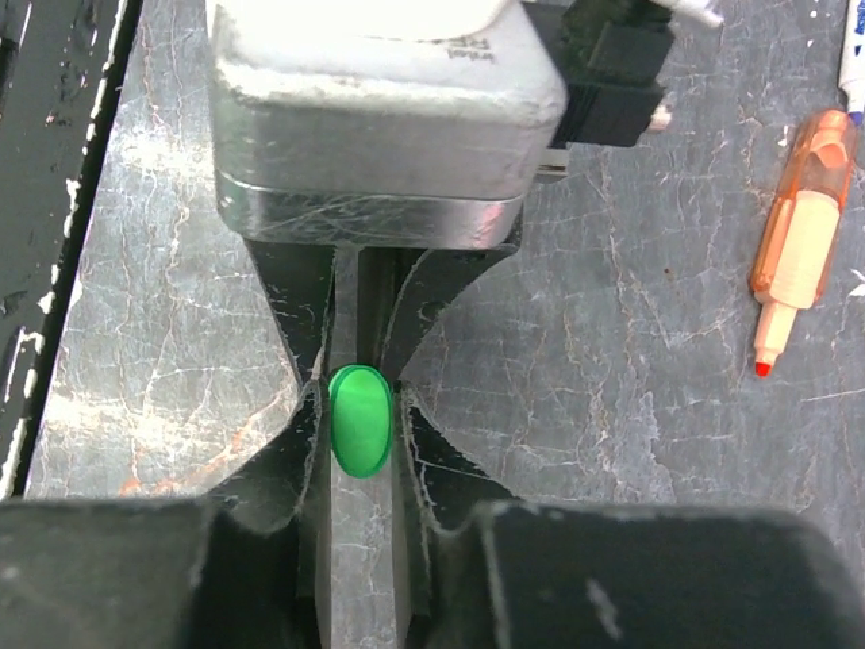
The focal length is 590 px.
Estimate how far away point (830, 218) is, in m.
0.239
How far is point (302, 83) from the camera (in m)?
0.062
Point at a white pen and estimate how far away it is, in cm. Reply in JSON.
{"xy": [853, 57], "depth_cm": 25.0}
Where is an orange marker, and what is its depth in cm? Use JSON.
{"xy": [798, 244], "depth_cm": 23.9}
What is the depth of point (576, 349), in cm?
24.7
